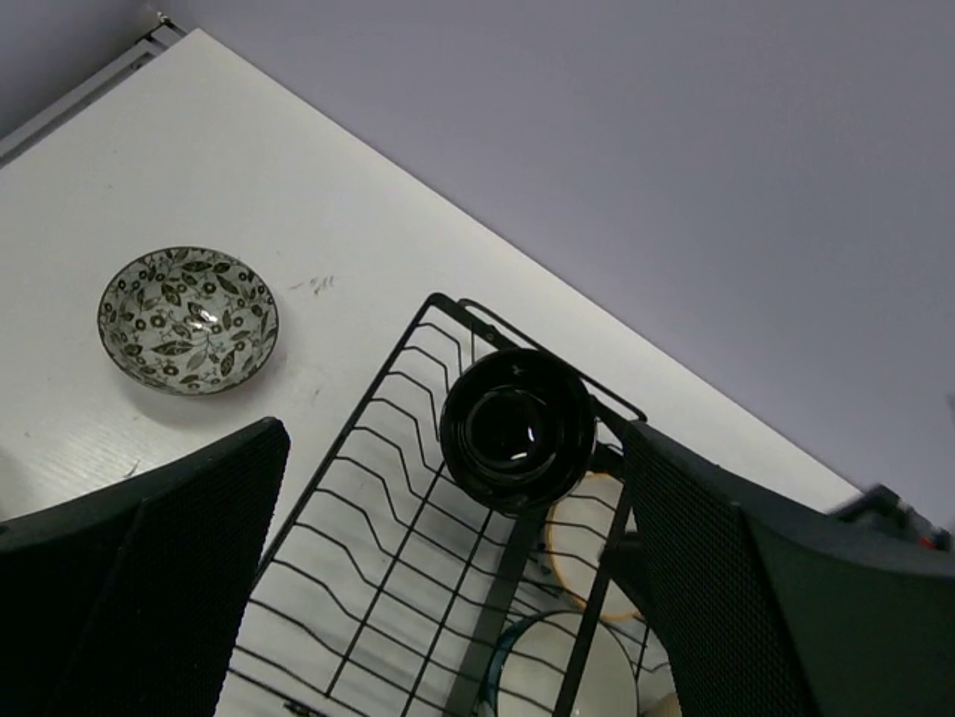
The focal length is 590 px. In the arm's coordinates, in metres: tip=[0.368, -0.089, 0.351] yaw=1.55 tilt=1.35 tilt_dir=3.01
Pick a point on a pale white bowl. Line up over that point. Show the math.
Pale white bowl: at (578, 522)
Going straight down, the gripper lands at: (266, 564)
Gap right in the picture ~ 0.225 m
Gap up in the picture ~ 0.038 m
Picture right, in the arm's axes = (cos(yaw), sin(yaw)) = (cos(1.55), sin(1.55)) = (0.021, 1.000)
Picture up, in the arm's axes = (-sin(yaw), cos(yaw)) = (-1.000, 0.021)
Move = gap right * picture right + gap up * picture up = 0.225 * (0.021, 1.000) + 0.038 * (-1.000, 0.021) = (-0.033, 0.226) m
New position = tip + move = (0.368, -0.089) + (-0.033, 0.226) = (0.335, 0.137) m
Length of the move = sqrt((-0.033)**2 + 0.226**2) = 0.228 m
Lined up before the move (within 0.02 m)? 0.228 >= 0.02, so no
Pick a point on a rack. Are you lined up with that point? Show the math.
Rack: at (393, 581)
Going straight down, the gripper lands at: (266, 564)
Gap right in the picture ~ 0.098 m
Gap up in the picture ~ -0.007 m
Picture right, in the arm's axes = (cos(yaw), sin(yaw)) = (cos(1.55), sin(1.55)) = (0.021, 1.000)
Picture up, in the arm's axes = (-sin(yaw), cos(yaw)) = (-1.000, 0.021)
Move = gap right * picture right + gap up * picture up = 0.098 * (0.021, 1.000) + (-0.007) * (-1.000, 0.021) = (0.009, 0.098) m
New position = tip + move = (0.368, -0.089) + (0.009, 0.098) = (0.377, 0.009) m
Length of the move = sqrt(0.009**2 + 0.098**2) = 0.098 m
Lined up (within 0.02 m)? 0.098 >= 0.02, so no
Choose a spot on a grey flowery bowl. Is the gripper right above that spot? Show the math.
Grey flowery bowl: at (187, 321)
Going straight down, the gripper lands at: (266, 564)
Gap right in the picture ~ -0.090 m
Gap up in the picture ~ 0.176 m
Picture right, in the arm's axes = (cos(yaw), sin(yaw)) = (cos(1.55), sin(1.55)) = (0.021, 1.000)
Picture up, in the arm's axes = (-sin(yaw), cos(yaw)) = (-1.000, 0.021)
Move = gap right * picture right + gap up * picture up = -0.090 * (0.021, 1.000) + 0.176 * (-1.000, 0.021) = (-0.178, -0.086) m
New position = tip + move = (0.368, -0.089) + (-0.178, -0.086) = (0.190, -0.175) m
Length of the move = sqrt((-0.178)**2 + (-0.086)**2) = 0.198 m
Lined up (within 0.02 m)? 0.198 >= 0.02, so no
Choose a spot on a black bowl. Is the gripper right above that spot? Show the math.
Black bowl: at (518, 421)
Going straight down, the gripper lands at: (266, 564)
Gap right in the picture ~ 0.149 m
Gap up in the picture ~ 0.098 m
Picture right, in the arm's axes = (cos(yaw), sin(yaw)) = (cos(1.55), sin(1.55)) = (0.021, 1.000)
Picture up, in the arm's axes = (-sin(yaw), cos(yaw)) = (-1.000, 0.021)
Move = gap right * picture right + gap up * picture up = 0.149 * (0.021, 1.000) + 0.098 * (-1.000, 0.021) = (-0.095, 0.151) m
New position = tip + move = (0.368, -0.089) + (-0.095, 0.151) = (0.273, 0.062) m
Length of the move = sqrt((-0.095)**2 + 0.151**2) = 0.178 m
Lined up (within 0.02 m)? 0.178 >= 0.02, so no
